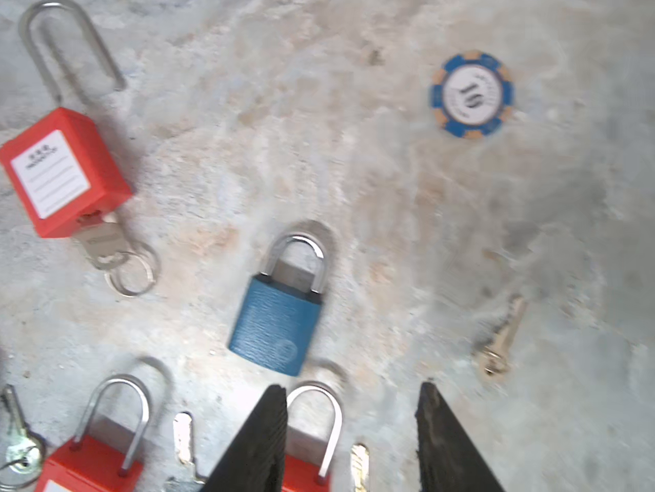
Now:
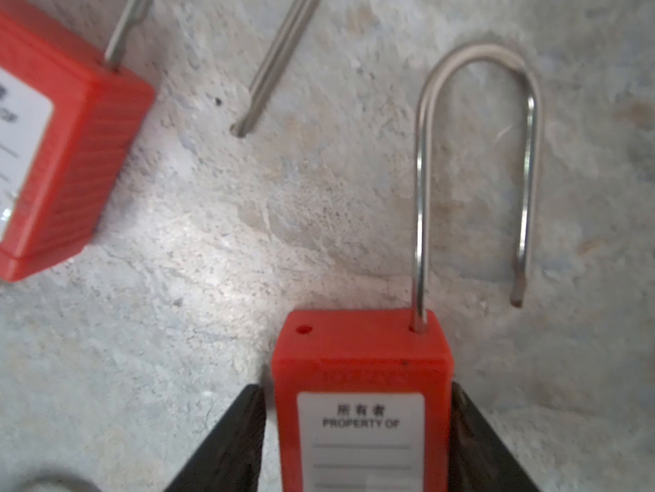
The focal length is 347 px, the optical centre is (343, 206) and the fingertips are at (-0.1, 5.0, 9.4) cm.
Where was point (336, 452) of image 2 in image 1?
[39, 178]
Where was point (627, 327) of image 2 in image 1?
[180, 76]
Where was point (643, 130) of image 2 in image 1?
out of view
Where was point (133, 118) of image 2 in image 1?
out of view
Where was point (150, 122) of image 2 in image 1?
out of view
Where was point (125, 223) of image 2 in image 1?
out of view
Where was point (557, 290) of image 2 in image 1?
[140, 80]
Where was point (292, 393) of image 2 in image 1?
[8, 162]
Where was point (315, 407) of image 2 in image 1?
[20, 163]
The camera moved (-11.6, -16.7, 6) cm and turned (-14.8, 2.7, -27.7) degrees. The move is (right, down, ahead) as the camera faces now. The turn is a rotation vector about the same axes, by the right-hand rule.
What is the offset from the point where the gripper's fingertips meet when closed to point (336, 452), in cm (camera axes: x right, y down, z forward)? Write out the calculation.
Match in image 1: (39, 178)
Lens distortion: small
With the camera's turn undone = (39, 178) rotated by (14.8, -2.7, 27.7) degrees = (50, -87)
Shift in y = -87 − 452 = -539 px
Pixels from centre = -87 − 206 = -293 px
Depth = (focal length × move down − pixels from centre × move ahead) ÷ shift = (347 × (-16.7) − (-293) × 6) ÷ (-539) = (-5794.9 − (-1758)) ÷ (-539) = -4036.9 ÷ (-539) = 7.5 cm
Right of the camera ≈ -0.1 cm
Down from the camera ≈ 4.9 cm
From the fingertips = (right, down, depth) − fingertips = (-0.1, 4.9, 7.5) − (-0.1, 5.0, 9.4) = (0.0, -0.1, -1.9) cm
If I closed now, would that point be between the fingertips? yes
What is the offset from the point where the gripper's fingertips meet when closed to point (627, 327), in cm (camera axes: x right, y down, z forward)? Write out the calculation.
Match in image 1: (180, 76)
Lens distortion: small
With the camera's turn undone = (180, 76) rotated by (14.8, -2.7, 27.7) degrees = (249, -124)
Shift in y = -124 − 327 = -451 px
Pixels from centre = -124 − 206 = -330 px
Depth = (focal length × move down − pixels from centre × move ahead) ÷ shift = (347 × (-16.7) − (-330) × 6) ÷ (-451) = (-5794.9 − (-1980)) ÷ (-451) = -3814.9 ÷ (-451) = 8.5 cm
Right of the camera ≈ 7.0 cm
Down from the camera ≈ 2.7 cm
From the fingertips = (right, down, depth) − fingertips = (7.0, 2.7, 8.5) − (-0.1, 5.0, 9.4) = (7.1, -2.3, -0.9) cm
If I closed now, would that point be between the fingertips? no
